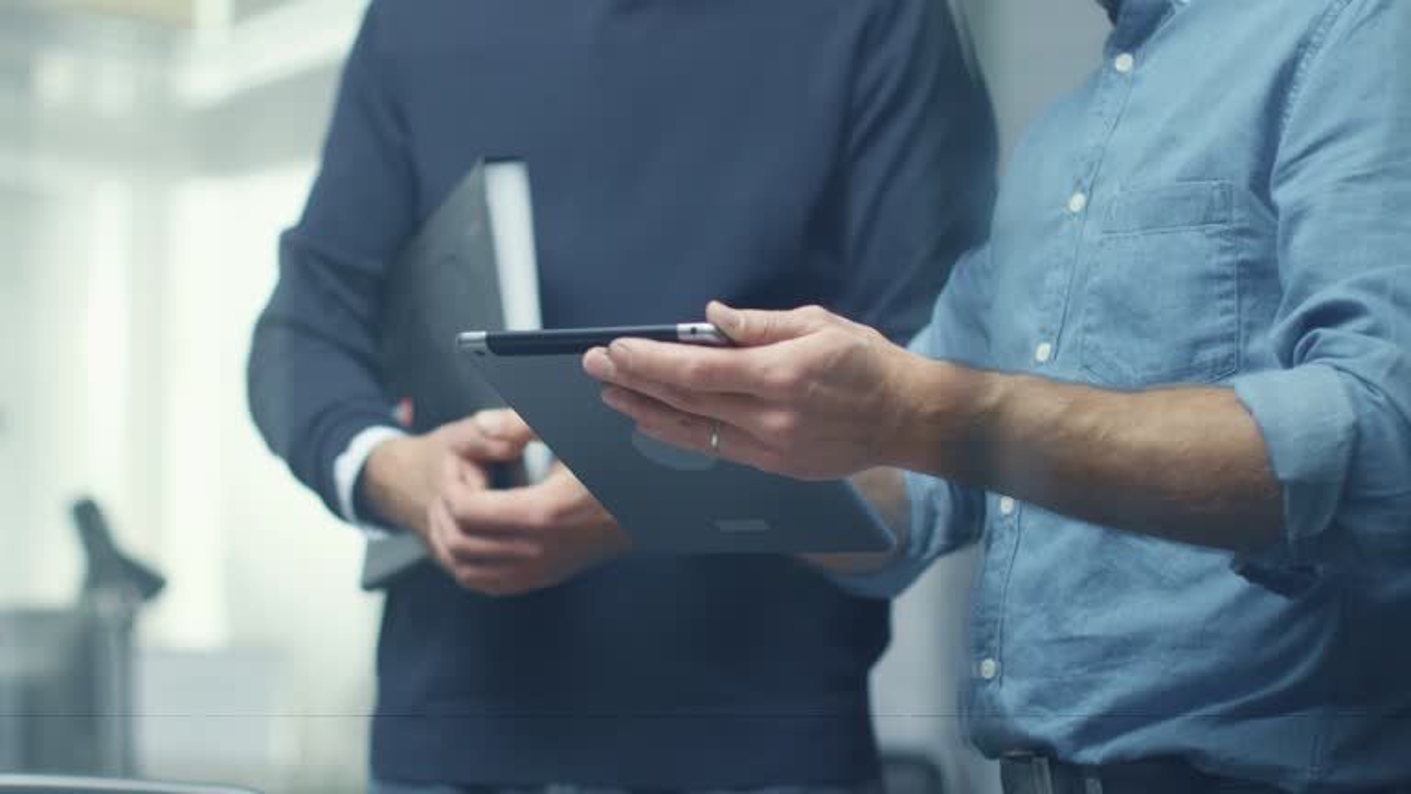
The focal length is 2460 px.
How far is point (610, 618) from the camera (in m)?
1.426
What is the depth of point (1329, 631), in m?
1.199
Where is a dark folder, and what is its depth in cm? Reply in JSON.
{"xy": [428, 337], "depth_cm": 144.1}
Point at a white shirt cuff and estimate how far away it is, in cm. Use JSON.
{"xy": [353, 473], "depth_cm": 145.3}
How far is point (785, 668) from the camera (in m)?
1.399
